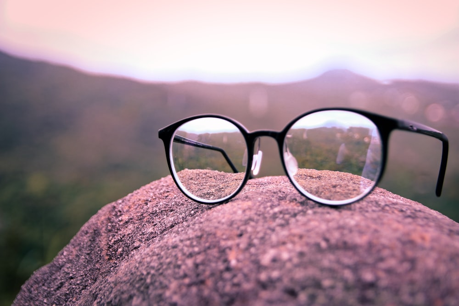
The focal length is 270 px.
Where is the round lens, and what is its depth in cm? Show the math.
Location: (333, 156)
Opposite edges: (284, 147), (381, 164)
Size in the image = √((381 - 284)² + (164 - 147)²) = 98 px
Actual size ≈ 5.3 cm
Distance from the camera = focal length × actual size / size in the image = 270 × 5.3 / 98 = 14.6 cm
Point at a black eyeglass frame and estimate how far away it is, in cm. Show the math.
Location: (280, 140)
Opposite edges: (165, 149), (447, 142)
Size in the image = √((447 - 165)² + (149 - 142)²) = 282 px
Actual size ≈ 15.4 cm
Distance from the camera = focal length × actual size / size in the image = 270 × 15.4 / 282 = 14.7 cm
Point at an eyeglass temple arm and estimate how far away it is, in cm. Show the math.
Location: (431, 134)
Opposite edges: (415, 122), (440, 194)
Size in the image = √((440 - 415)² + (194 - 122)²) = 76 px
Actual size ≈ 4.3 cm
Distance from the camera = focal length × actual size / size in the image = 270 × 4.3 / 76 = 15.3 cm
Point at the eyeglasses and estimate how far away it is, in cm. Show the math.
Location: (303, 152)
Opposite edges: (168, 158), (445, 149)
Size in the image = √((445 - 168)² + (158 - 149)²) = 277 px
Actual size ≈ 15.4 cm
Distance from the camera = focal length × actual size / size in the image = 270 × 15.4 / 277 = 15.0 cm
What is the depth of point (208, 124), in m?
0.165
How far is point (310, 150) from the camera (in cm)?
15.3
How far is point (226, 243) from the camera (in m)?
0.116
